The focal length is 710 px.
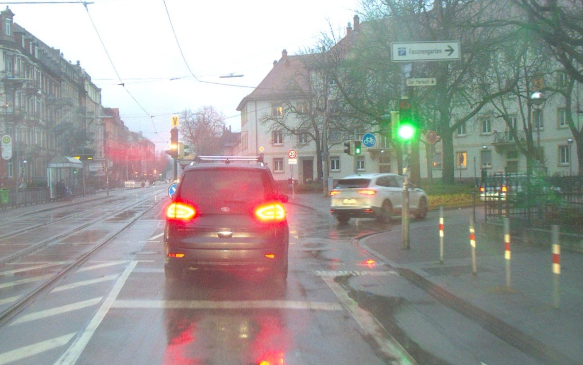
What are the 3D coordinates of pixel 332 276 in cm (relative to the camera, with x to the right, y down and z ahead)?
(65, 143, 1151)

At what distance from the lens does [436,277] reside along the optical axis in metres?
10.7

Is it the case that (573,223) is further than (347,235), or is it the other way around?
(347,235)

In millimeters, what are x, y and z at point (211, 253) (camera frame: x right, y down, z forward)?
(-1074, 900, 9567)

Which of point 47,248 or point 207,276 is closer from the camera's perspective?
point 207,276

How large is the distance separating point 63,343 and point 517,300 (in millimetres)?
5240

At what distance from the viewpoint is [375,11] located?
15275 millimetres

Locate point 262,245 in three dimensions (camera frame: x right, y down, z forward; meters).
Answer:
(-0.39, 0.82, 9.68)

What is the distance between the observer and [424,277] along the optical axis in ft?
36.3

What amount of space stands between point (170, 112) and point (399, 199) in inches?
377

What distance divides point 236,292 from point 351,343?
3.06 m

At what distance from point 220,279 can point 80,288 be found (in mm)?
1966

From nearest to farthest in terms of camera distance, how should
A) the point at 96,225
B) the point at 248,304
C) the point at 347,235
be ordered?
the point at 248,304, the point at 347,235, the point at 96,225

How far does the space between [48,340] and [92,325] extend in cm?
66

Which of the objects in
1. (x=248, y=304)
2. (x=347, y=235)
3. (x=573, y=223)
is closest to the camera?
(x=248, y=304)

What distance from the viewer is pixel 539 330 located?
715 centimetres

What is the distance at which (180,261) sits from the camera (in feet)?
31.5

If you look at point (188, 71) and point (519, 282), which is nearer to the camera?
point (519, 282)

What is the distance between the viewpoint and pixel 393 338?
7270 mm

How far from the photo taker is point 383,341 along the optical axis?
7175 mm

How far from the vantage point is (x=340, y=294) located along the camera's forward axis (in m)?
9.80

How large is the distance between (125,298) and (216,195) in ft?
5.76

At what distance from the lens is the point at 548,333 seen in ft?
22.8
